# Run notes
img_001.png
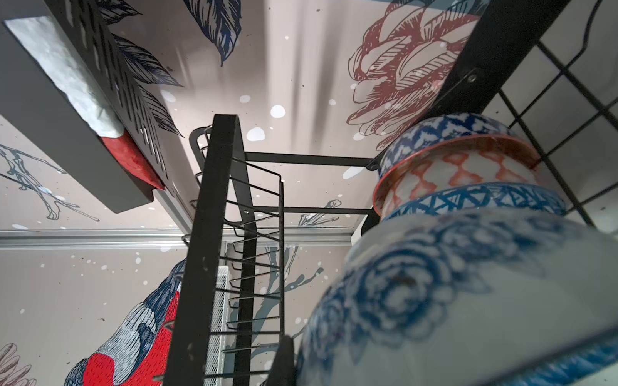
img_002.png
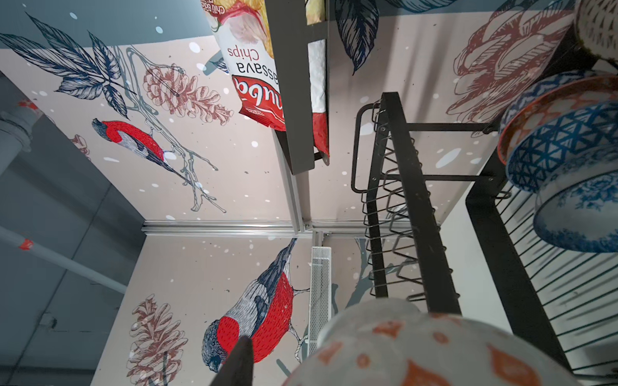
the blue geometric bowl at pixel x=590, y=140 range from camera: 23.1 cm
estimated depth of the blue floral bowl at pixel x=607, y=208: 26.5 cm
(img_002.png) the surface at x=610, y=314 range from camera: 29.7 cm
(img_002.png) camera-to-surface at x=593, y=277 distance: 31.5 cm
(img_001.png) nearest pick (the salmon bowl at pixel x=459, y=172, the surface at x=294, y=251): the salmon bowl at pixel x=459, y=172
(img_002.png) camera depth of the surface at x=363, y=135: 56.5 cm
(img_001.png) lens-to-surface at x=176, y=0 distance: 27.2 cm
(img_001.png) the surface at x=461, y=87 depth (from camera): 20.4 cm
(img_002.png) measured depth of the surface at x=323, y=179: 68.3 cm
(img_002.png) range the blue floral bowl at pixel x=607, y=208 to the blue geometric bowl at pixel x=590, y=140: 8.5 cm
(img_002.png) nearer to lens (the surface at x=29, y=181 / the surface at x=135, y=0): the surface at x=135, y=0
